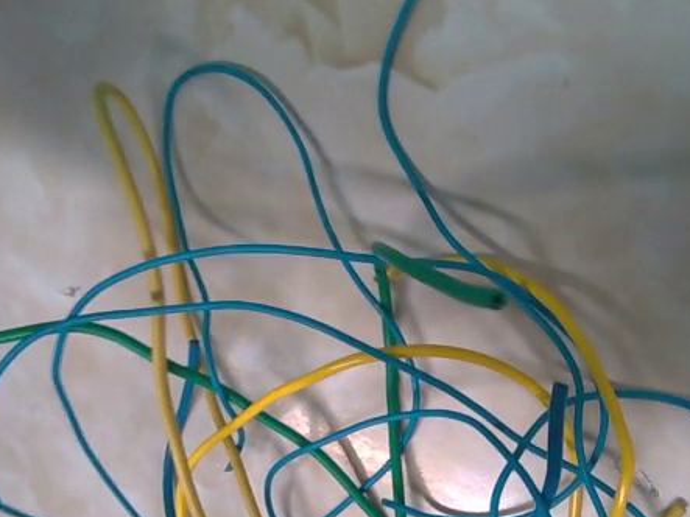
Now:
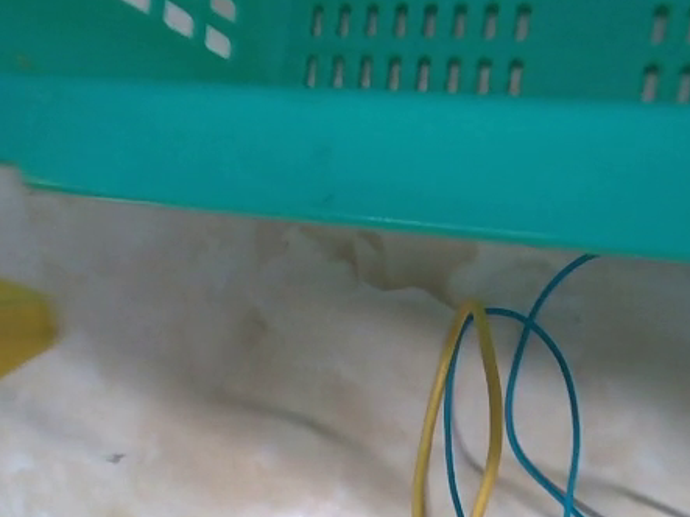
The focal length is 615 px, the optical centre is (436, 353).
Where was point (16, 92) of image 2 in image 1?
out of view
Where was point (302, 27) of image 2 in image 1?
out of view
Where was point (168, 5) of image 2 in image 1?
out of view
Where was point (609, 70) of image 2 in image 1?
out of view
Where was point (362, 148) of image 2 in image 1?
out of view
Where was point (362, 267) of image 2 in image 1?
[314, 45]
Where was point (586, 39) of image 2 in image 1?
out of view
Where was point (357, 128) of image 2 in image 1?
out of view
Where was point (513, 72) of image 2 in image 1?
out of view
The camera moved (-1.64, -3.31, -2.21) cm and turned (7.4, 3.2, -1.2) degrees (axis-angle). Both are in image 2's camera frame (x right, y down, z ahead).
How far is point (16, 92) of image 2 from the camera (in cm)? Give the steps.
Match in image 1: out of view, so can't triangulate
Depth ≈ 8.6 cm
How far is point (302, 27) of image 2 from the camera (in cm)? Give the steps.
Match in image 1: out of view, so can't triangulate
Depth ≈ 18.6 cm
